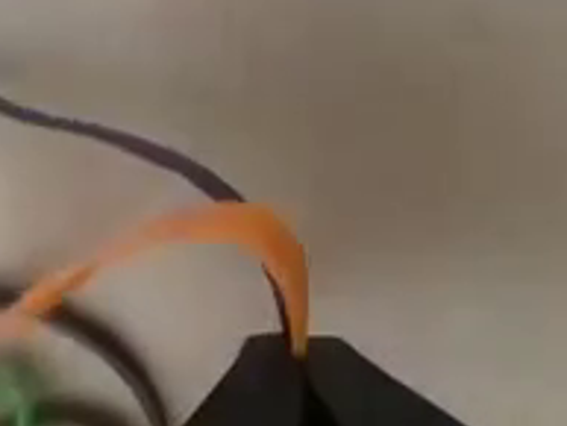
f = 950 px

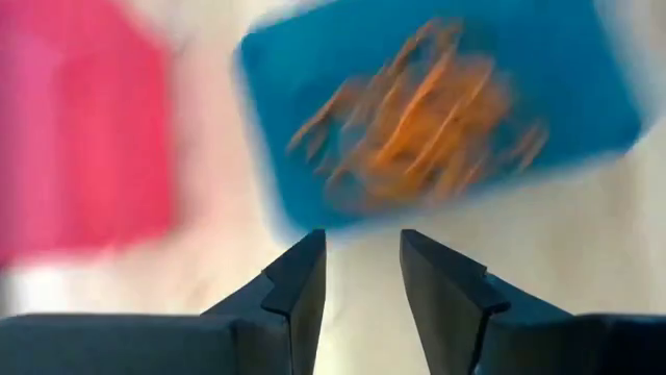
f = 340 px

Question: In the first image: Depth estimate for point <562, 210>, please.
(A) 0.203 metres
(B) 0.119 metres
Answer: B

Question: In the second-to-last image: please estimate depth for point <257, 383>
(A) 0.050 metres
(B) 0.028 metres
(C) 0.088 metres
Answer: C

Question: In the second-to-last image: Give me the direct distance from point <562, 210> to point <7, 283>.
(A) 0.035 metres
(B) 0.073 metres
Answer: B

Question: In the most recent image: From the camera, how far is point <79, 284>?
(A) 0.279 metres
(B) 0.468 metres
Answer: A

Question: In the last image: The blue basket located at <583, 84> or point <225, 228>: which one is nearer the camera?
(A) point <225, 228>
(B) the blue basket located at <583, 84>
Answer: B

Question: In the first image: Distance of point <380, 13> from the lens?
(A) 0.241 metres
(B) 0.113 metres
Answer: B

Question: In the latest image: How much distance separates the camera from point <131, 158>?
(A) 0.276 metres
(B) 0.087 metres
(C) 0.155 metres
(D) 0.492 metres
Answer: A

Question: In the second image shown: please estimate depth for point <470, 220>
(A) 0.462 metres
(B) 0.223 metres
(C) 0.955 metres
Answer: B

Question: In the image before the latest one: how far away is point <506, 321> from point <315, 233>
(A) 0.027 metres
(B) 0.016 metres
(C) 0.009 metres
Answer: A

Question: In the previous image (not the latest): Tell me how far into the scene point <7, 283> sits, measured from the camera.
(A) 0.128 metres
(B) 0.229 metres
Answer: A

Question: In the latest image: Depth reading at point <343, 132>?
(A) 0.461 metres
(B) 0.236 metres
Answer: B

